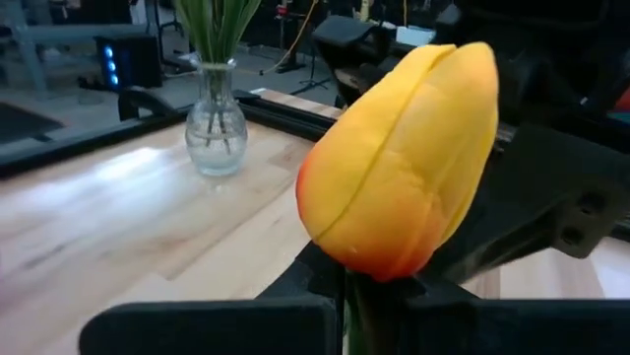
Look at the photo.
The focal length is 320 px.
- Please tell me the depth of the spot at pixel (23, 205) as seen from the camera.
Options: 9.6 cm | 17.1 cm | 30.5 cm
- 30.5 cm
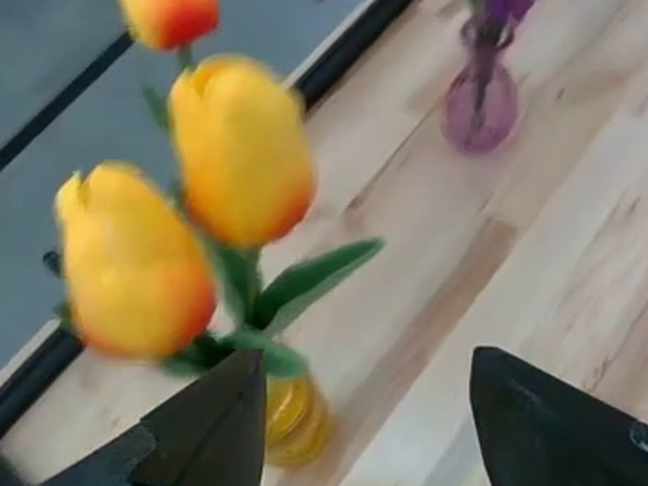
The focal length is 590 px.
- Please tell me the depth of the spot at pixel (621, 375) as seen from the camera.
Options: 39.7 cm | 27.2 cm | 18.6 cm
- 39.7 cm
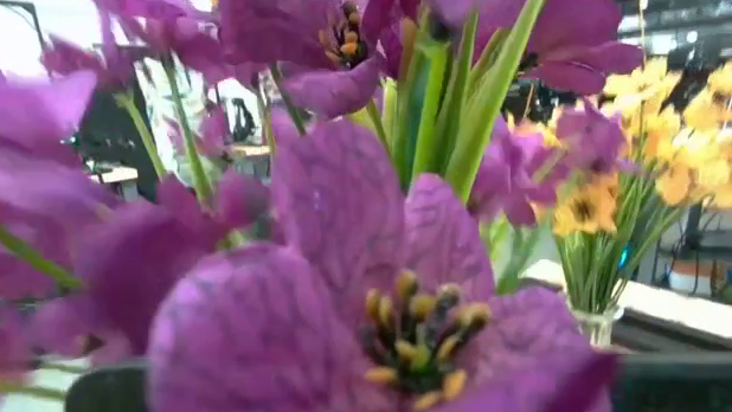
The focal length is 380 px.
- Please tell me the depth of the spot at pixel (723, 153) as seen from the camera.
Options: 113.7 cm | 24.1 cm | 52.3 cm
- 24.1 cm
